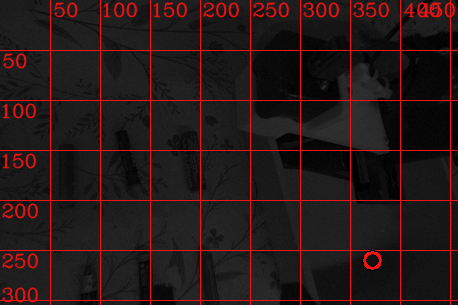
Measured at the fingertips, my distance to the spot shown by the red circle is 221 mm.
